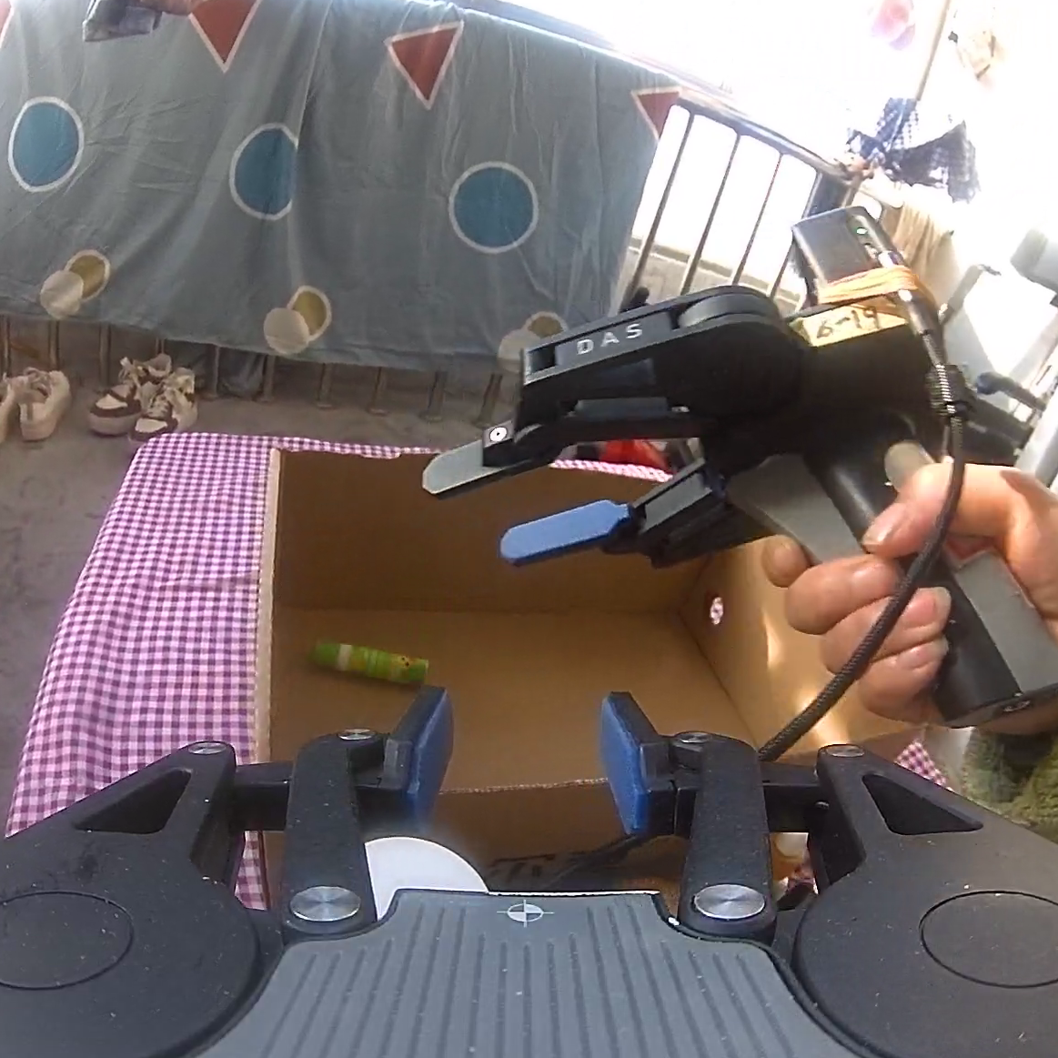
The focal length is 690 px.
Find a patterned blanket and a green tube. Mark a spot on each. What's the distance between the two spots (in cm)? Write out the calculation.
Patterned blanket: at (272, 175), depth ≈ 120.3 cm
Green tube: at (372, 661), depth ≈ 36.2 cm
Difference across the image ≈ 95.1 cm
Depth difference = 120.3 - 36.2 = 84.1 cm
Distance = √(difference across the image² + depth difference²) = √(95.1² + 84.1²) = 127.0 cm
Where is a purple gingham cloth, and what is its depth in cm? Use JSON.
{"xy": [163, 584], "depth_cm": 37.2}
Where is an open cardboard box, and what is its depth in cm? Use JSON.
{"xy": [363, 529], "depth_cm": 37.0}
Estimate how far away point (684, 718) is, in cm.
39.6
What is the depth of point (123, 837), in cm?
6.5
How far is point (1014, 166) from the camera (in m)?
1.195
